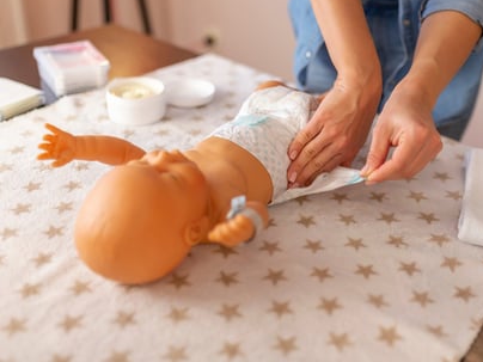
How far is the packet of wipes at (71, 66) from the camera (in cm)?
113.9
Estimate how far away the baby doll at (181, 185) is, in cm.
65.7
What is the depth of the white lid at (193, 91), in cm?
112.1
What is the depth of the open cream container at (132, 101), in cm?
101.2
